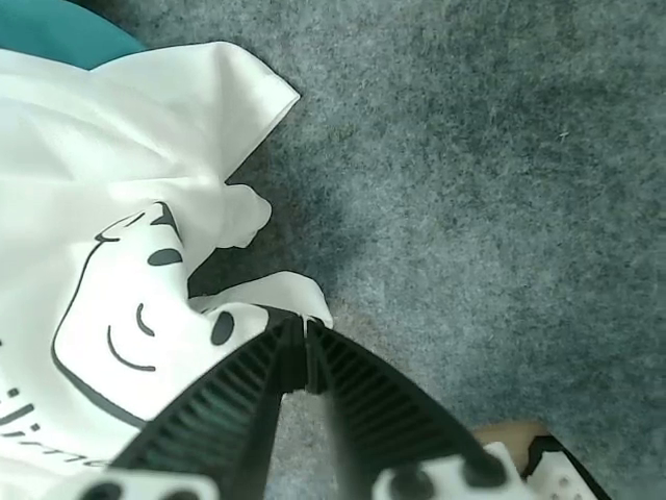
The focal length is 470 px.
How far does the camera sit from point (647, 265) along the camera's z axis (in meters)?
0.22

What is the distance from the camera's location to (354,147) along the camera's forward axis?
0.732ft

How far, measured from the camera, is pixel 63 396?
146 millimetres

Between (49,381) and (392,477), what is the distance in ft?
0.40

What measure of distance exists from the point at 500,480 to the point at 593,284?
17.9cm

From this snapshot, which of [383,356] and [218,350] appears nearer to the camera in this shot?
[218,350]

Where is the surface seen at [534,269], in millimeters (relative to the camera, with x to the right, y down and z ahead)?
(96, 9, 223)

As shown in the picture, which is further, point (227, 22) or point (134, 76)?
point (227, 22)

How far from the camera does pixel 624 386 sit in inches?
8.90

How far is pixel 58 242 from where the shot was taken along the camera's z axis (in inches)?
6.46

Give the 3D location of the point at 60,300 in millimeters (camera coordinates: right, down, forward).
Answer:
(-91, 17, 160)

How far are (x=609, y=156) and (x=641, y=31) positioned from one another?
0.05m

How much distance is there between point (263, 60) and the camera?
8.70 inches

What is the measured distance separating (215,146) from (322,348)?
11.6 cm

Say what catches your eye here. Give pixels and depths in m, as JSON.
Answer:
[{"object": "teal shirt", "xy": [62, 26], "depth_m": 0.192}, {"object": "white shirt", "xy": [94, 209], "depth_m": 0.167}]

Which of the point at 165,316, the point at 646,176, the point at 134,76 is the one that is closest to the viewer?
the point at 165,316

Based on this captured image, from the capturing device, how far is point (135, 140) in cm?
16.0

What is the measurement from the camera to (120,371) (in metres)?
0.14
